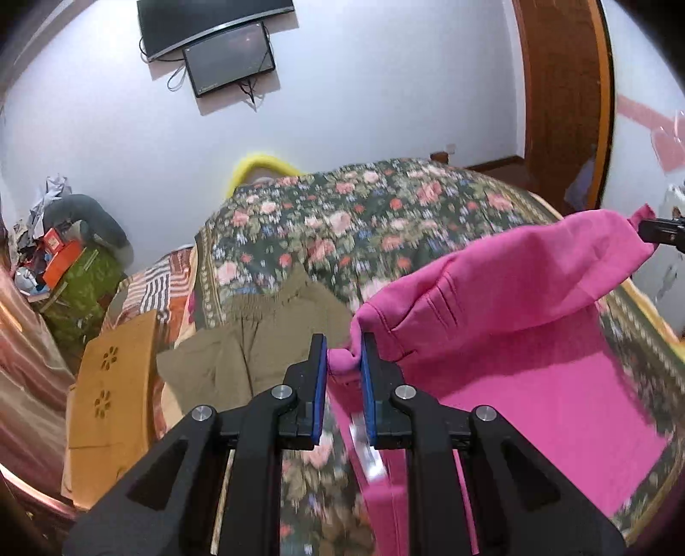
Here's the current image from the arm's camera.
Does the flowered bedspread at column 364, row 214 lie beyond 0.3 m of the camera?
yes

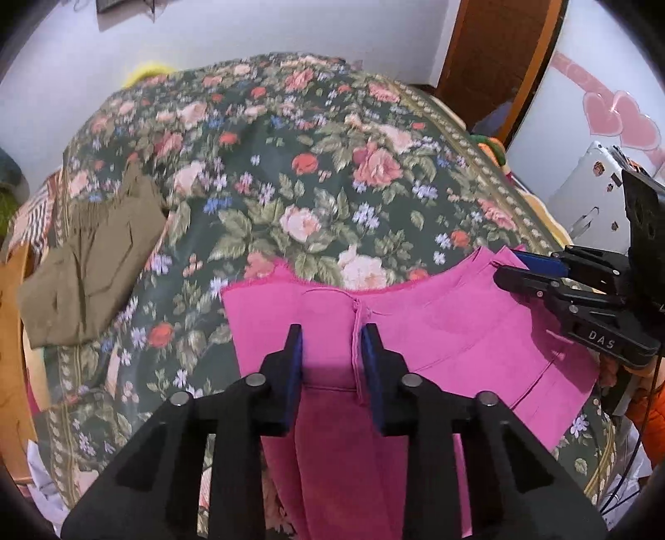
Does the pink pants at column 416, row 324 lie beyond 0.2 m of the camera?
no

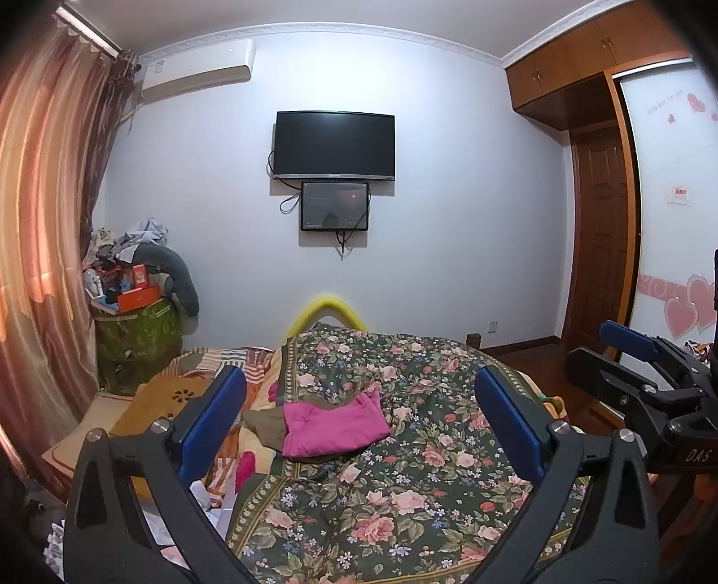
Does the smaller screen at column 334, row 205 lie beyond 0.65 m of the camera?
yes

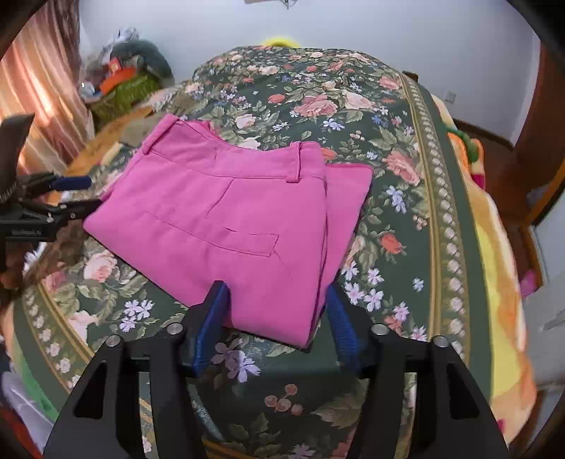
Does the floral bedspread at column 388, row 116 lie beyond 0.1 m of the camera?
yes

